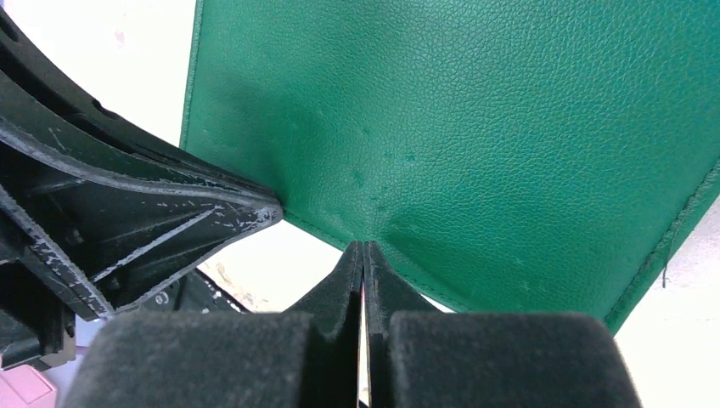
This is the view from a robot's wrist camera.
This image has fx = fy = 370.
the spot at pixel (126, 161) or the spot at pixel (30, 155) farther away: the spot at pixel (126, 161)
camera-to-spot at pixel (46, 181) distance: 0.105 m
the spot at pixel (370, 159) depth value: 0.158 m
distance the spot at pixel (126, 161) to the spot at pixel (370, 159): 0.089 m
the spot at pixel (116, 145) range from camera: 0.126 m
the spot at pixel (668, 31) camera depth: 0.108 m
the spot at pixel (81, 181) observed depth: 0.111 m
